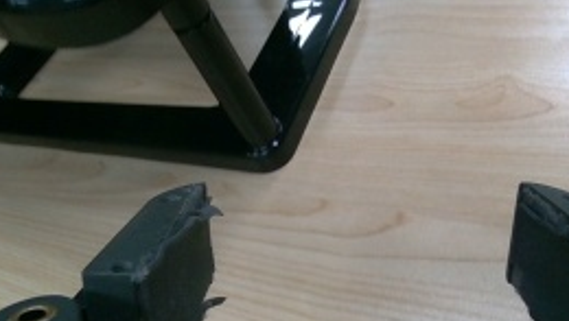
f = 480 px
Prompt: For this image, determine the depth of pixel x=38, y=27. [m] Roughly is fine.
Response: ~0.16 meters.

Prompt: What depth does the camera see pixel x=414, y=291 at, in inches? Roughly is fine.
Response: ~6 inches.

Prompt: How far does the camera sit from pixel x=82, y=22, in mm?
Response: ~156 millimeters.

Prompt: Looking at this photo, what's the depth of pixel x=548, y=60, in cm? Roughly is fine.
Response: ~20 centimeters.

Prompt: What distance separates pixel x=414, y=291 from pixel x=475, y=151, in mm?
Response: ~64 millimeters.

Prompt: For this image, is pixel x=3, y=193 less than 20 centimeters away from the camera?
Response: No.

